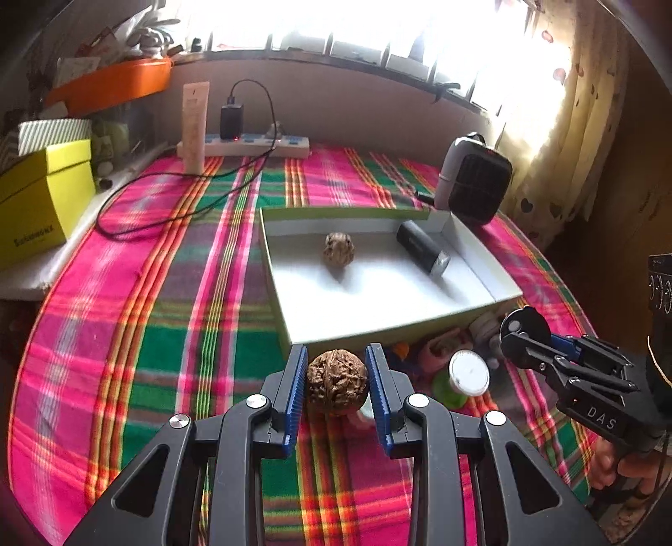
### Point column 141, row 276 farther than point column 357, row 392 by, in cm?
8.4

### Which sits in front relative to the camera, point column 353, row 342 or point column 525, row 138?
point column 353, row 342

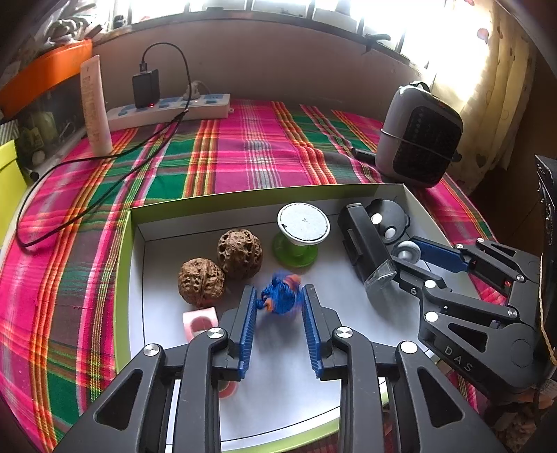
### Which sits in front relative to the camera, point column 164, row 152 or point column 99, row 197?
point column 99, row 197

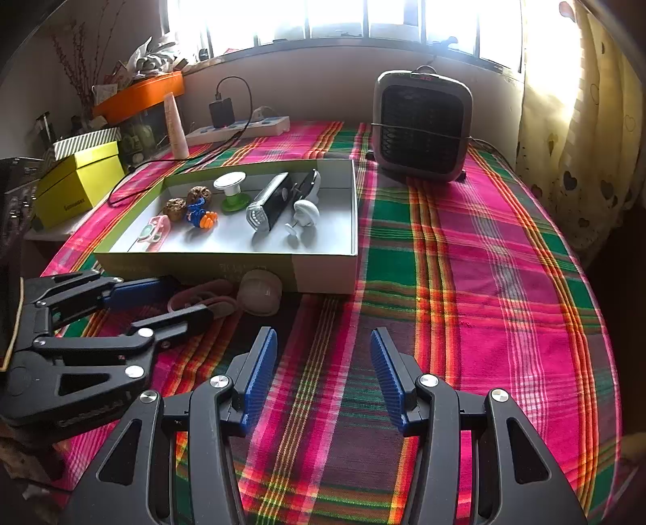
### Which sits in front relative to the camera, point column 524, row 356 or point column 384, row 462?
point column 384, row 462

